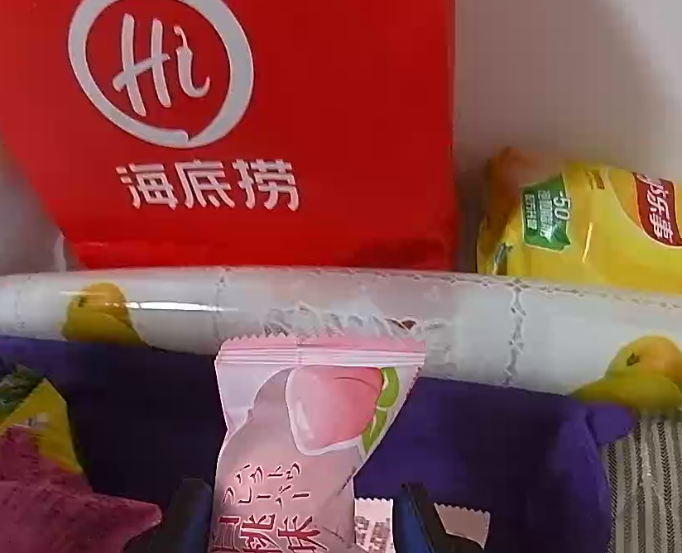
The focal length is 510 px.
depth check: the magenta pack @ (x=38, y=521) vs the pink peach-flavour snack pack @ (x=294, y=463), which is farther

The magenta pack

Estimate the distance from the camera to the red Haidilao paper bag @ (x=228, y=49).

17.6 centimeters

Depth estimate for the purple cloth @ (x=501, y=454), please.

18.6 centimeters

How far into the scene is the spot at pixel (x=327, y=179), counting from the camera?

21.4 centimeters

